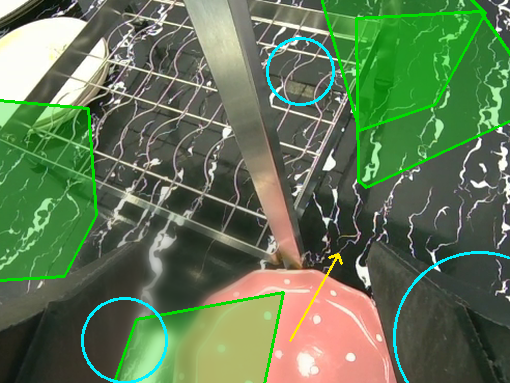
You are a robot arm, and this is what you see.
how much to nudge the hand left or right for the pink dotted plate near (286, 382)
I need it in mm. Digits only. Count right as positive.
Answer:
+24
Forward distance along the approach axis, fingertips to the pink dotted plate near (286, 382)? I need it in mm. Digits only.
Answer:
20
